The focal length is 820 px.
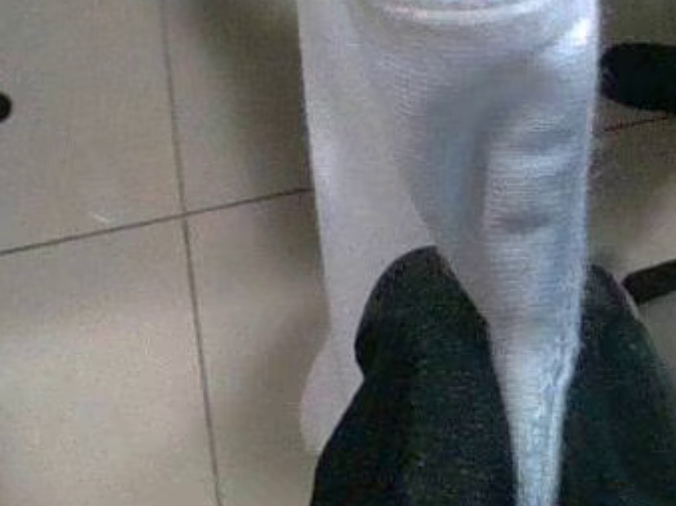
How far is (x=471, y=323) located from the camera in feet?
0.225

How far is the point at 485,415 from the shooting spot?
6.4 cm

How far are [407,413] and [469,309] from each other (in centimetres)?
1.1

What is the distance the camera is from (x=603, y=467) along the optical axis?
2.34 inches

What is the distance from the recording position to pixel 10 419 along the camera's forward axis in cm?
87.3

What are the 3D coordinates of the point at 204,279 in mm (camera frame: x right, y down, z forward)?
(-132, 28, 835)

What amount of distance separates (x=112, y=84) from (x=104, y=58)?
33mm

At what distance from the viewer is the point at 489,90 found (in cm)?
6.0

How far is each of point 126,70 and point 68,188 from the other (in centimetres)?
14.0

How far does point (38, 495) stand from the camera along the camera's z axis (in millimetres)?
854

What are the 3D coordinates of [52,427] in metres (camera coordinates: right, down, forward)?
(-0.284, 0.176, 0.858)

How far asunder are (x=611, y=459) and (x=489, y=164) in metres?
0.025

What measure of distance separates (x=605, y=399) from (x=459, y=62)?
29 mm

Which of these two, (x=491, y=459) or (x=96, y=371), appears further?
(x=96, y=371)

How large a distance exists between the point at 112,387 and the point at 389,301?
2.688ft

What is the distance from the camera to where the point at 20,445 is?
2.839 ft

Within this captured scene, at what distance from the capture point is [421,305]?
70 millimetres

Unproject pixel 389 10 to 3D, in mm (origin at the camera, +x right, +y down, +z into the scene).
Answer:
(4, -18, 60)

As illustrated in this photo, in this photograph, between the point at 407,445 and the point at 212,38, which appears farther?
the point at 212,38

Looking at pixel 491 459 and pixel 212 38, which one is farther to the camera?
pixel 212 38

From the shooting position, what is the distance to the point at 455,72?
6.0 cm
